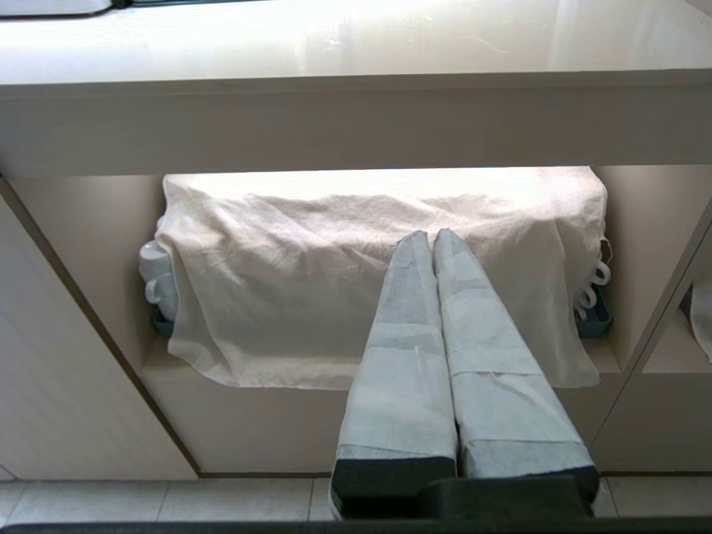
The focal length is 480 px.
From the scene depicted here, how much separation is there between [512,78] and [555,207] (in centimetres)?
33.2

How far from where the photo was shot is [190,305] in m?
0.819

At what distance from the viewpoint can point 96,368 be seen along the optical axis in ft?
2.649

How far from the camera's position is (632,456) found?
3.092 ft

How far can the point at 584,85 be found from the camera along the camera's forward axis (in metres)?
0.446

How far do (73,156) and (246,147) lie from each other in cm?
19.6

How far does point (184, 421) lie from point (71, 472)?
348mm

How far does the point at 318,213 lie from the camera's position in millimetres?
804

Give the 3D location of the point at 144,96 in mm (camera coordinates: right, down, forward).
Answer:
(-204, -166, 487)

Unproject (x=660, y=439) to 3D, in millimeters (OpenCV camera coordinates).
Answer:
(591, 335, 891)

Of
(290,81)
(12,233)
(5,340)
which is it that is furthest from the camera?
(5,340)

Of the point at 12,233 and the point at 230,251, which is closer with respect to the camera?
the point at 12,233

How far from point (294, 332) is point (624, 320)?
0.539 meters

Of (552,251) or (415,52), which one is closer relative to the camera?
(415,52)

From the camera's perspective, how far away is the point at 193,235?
80.4 cm

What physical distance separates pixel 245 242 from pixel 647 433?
2.694ft

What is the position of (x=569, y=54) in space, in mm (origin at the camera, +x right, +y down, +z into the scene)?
(212, -211, 467)

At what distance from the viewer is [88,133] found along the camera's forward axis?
20.71 inches

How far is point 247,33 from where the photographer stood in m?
0.570

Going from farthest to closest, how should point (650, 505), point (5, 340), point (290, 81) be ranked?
point (650, 505), point (5, 340), point (290, 81)

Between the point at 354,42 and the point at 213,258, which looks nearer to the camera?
the point at 354,42

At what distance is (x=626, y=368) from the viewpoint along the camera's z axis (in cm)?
74.4

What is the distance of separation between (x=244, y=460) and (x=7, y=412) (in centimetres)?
43.6
